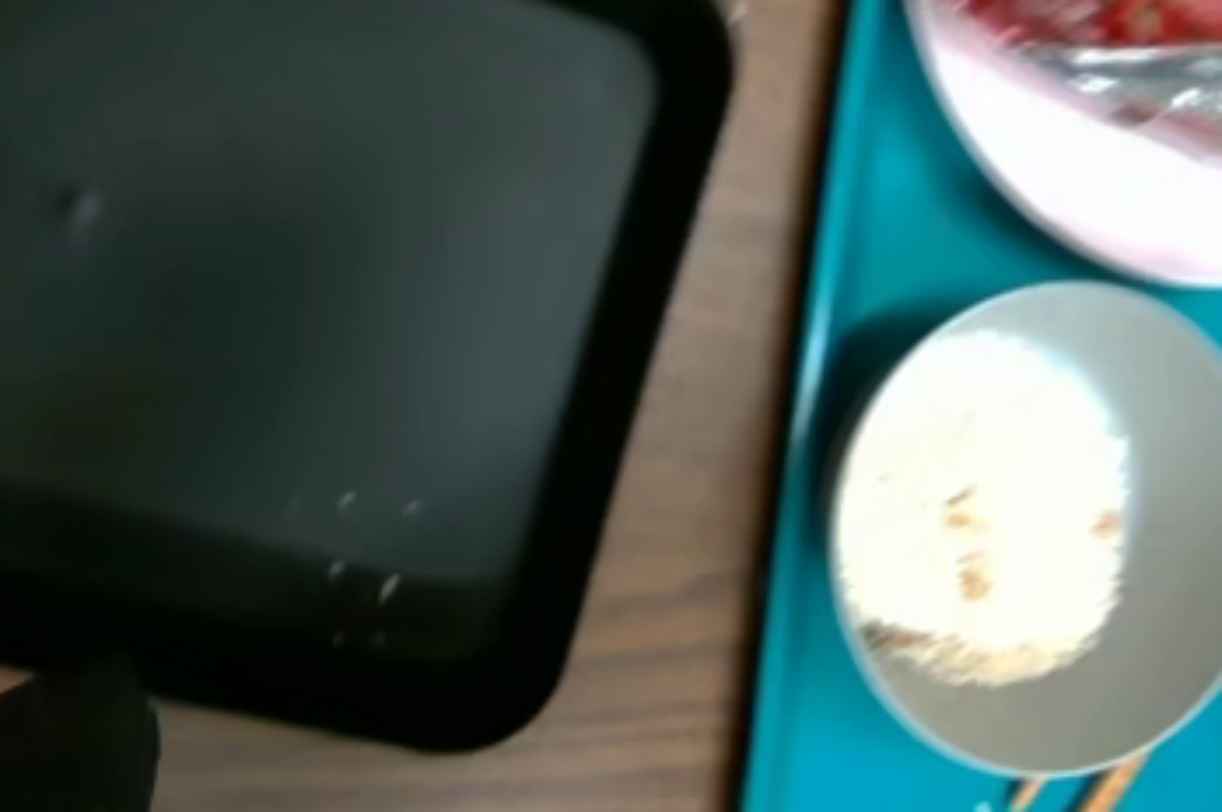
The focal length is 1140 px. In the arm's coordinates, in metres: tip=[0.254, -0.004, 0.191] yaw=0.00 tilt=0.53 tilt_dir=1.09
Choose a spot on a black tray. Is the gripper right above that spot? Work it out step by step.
Black tray: pixel (40, 26)
Where the gripper would land: (492, 451)
Offset right in the image ≈ -0.103 m
Offset up in the image ≈ 0.099 m
Image right, in the arm's axes = (cos(yaw), sin(yaw)) = (cos(0.00), sin(0.00)) = (1.000, 0.000)
Image up, in the arm's axes = (-sin(yaw), cos(yaw)) = (0.000, 1.000)
Move = offset right × image right + offset up × image up = -0.103 × (1.000, 0.000) + 0.099 × (0.000, 1.000) = (-0.103, 0.099) m
New position = tip + move = (0.254, -0.004) + (-0.103, 0.099) = (0.151, 0.095) m
Distance to move = √((-0.103)² + 0.099²) = 0.143 m
Lined up (within 0.02 m)? 0.143 ≥ 0.02, so no
